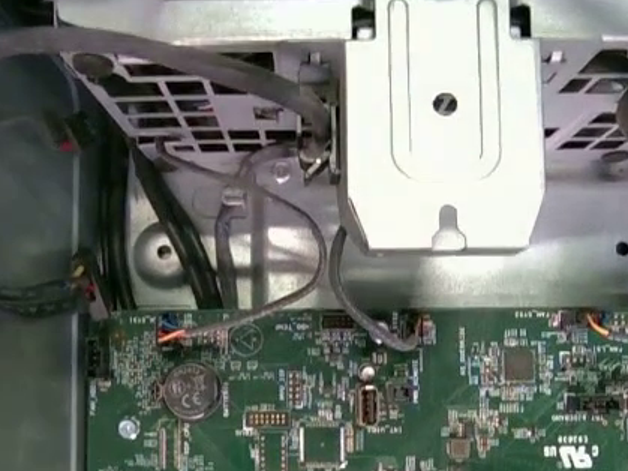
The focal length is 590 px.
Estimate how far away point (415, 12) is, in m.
0.146
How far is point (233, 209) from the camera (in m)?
0.241
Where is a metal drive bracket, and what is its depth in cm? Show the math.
Pixel: (444, 123)
Opposite edges: (342, 105), (540, 105)
Size in the image = 540 - 342 = 198 px
Actual size ~ 4.8 cm
Depth = focal length * actual size / size in the image = 590 * 4.8 / 198 = 14.3 cm
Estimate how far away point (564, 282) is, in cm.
23.7
